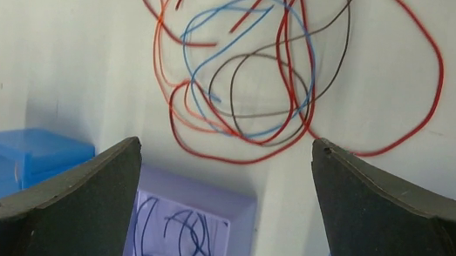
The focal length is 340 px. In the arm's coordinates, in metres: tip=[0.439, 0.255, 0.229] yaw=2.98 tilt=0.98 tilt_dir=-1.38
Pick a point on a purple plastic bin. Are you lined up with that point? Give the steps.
Purple plastic bin: at (190, 232)
Going straight down, the gripper lands at: (324, 125)
Offset right in the image ≈ -0.156 m
Offset up in the image ≈ -0.130 m
Image right, in the arm's axes = (cos(yaw), sin(yaw)) = (cos(2.98), sin(2.98)) = (-0.987, 0.161)
Image up, in the arm's axes = (-sin(yaw), cos(yaw)) = (-0.161, -0.987)
Move = offset right * image right + offset up * image up = -0.156 * (-0.987, 0.161) + (-0.130) * (-0.161, -0.987) = (0.175, 0.103) m
Target = tip + move = (0.439, 0.255) + (0.175, 0.103) = (0.614, 0.358) m
Distance to move = sqrt(0.175^2 + 0.103^2) = 0.203 m
Lined up (within 0.02 m)? 0.203 >= 0.02, so no
